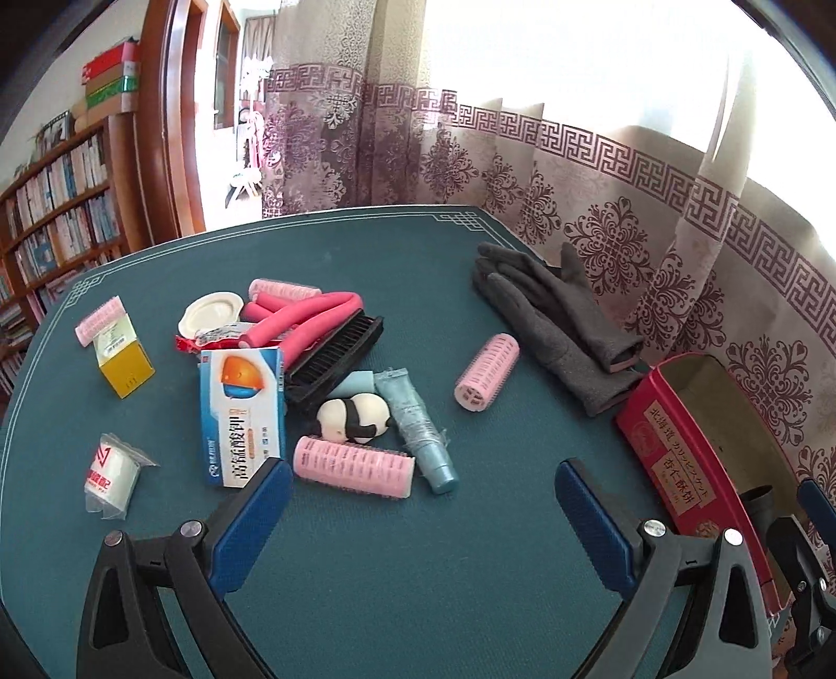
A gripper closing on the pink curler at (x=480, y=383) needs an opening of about 29 millimetres.
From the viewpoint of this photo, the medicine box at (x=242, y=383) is 171 millimetres away.
